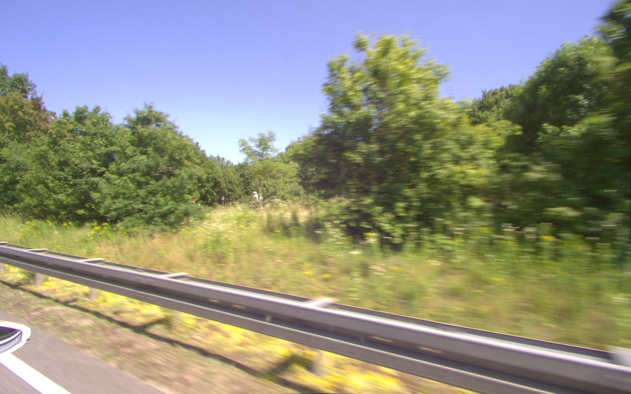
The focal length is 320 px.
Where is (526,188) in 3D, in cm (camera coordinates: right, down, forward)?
(375, -25, 574)

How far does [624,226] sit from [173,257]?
27.8 feet

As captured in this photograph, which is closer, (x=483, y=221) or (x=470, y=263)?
(x=470, y=263)

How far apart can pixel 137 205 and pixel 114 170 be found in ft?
7.82

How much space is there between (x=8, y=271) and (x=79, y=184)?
5875mm

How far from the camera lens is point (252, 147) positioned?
62.7 feet

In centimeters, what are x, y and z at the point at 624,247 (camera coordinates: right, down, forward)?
(431, 60, 451)

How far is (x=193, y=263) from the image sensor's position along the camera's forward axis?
7.25 m

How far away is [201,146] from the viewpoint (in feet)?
215

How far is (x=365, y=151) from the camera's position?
22.6 ft

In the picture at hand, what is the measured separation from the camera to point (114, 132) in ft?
40.9

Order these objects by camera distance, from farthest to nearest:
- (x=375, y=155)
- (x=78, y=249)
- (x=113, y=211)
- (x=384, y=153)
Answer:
(x=113, y=211) > (x=78, y=249) > (x=384, y=153) > (x=375, y=155)

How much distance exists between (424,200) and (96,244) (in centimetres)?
901

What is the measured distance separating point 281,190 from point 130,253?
895 inches

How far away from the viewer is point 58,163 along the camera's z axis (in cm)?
1425

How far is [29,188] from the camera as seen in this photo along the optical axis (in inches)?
682

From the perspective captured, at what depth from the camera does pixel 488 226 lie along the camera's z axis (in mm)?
6193

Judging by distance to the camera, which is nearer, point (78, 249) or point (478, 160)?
point (478, 160)

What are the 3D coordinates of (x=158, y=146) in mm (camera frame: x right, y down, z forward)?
(-6194, -2145, 12679)

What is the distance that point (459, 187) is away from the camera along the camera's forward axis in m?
6.60

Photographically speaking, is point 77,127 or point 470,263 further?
point 77,127

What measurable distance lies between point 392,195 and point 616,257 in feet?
12.1

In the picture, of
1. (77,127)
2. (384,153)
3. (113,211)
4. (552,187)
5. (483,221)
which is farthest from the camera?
(77,127)
